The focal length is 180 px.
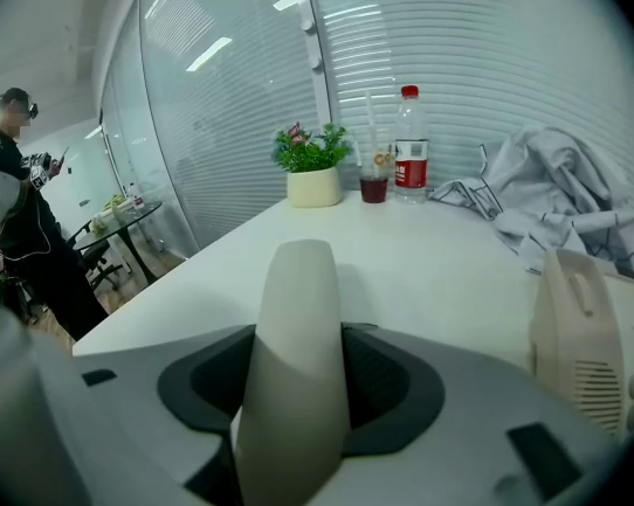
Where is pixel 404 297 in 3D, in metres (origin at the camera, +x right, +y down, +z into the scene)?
(0.083, 0.043, 0.160)

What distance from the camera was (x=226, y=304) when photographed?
0.553 ft

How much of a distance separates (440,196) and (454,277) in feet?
0.78

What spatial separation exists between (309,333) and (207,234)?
1.16 m

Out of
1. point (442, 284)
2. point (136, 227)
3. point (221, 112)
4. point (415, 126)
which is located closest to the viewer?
point (442, 284)

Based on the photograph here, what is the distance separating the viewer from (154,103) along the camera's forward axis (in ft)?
1.81

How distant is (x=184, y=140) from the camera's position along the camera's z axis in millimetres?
628

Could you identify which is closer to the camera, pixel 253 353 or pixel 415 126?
pixel 253 353

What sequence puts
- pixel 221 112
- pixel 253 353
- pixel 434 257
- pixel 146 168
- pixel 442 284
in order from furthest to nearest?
pixel 146 168 → pixel 221 112 → pixel 434 257 → pixel 442 284 → pixel 253 353

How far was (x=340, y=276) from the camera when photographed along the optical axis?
19.4 cm

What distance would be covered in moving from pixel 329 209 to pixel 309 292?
0.887 ft

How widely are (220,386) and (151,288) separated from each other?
22.7 cm

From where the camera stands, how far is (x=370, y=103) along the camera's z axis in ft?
0.86

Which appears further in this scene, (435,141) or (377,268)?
(435,141)

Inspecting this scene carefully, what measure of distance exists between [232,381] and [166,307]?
0.16m

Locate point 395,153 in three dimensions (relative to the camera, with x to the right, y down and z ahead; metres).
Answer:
(0.160, -0.192, 0.305)

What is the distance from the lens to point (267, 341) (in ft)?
0.32

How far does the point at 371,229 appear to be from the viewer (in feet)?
0.89

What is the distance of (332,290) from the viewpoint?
11.4 centimetres

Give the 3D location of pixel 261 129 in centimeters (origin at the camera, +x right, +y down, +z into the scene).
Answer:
(-17.0, -39.5, 46.2)

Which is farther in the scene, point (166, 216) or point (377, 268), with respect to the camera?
point (166, 216)

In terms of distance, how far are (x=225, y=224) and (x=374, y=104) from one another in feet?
2.77

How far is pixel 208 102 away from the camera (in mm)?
461
